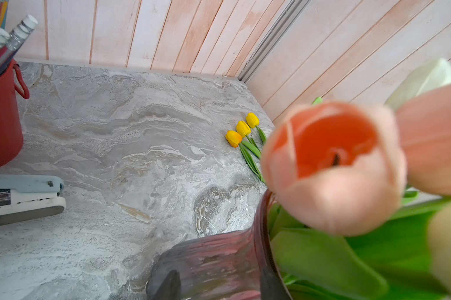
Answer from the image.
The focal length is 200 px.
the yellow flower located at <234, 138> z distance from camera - 481 millimetres
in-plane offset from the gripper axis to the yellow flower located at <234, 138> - right: 34 millimetres, down: 75 millimetres
